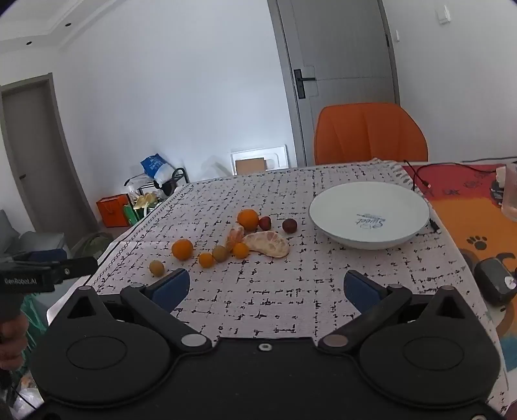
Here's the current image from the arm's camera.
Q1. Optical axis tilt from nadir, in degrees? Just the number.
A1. 63

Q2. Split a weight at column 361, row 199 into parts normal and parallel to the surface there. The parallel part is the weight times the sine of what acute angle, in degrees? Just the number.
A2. 31

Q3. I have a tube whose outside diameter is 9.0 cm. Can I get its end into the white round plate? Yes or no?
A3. Yes.

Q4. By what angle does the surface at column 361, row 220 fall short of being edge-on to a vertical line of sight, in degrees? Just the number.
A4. 89

